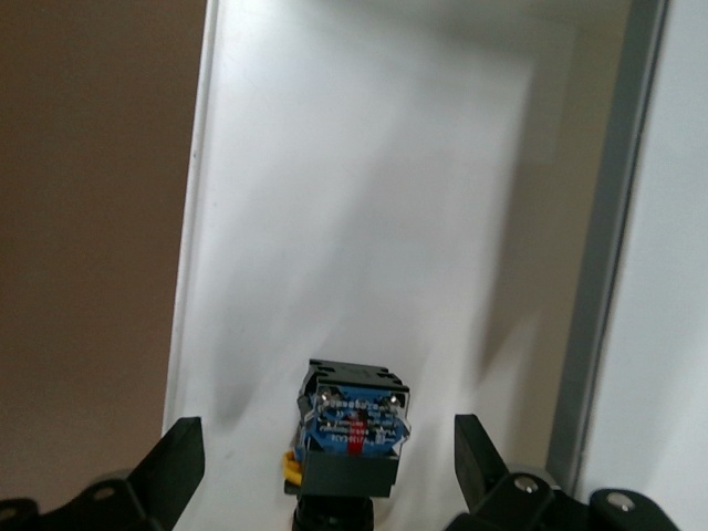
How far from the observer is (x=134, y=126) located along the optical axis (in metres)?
0.337

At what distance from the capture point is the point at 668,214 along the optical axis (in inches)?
4.21

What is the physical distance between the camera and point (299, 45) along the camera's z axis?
15.6 centimetres

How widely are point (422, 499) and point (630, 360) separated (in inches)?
4.69

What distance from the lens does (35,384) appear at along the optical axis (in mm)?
341

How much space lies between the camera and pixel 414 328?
17.7 centimetres

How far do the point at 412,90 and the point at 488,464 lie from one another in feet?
0.437

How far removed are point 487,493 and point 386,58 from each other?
0.494 ft

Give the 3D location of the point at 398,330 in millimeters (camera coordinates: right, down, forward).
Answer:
(17, 26, 176)

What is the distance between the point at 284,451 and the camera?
0.564 ft

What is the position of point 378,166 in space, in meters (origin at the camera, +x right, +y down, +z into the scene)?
(0.009, -0.039, 0.167)

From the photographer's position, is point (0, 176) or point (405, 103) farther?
point (0, 176)

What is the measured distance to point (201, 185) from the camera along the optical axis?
0.507 feet

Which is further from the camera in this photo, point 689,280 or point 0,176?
point 0,176

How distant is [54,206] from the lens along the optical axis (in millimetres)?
331

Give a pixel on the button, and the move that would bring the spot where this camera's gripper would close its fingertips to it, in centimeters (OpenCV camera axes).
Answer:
(351, 426), offset (0.9, -0.5, -1.7)

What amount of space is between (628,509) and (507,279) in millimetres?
102

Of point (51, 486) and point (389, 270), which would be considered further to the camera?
point (51, 486)
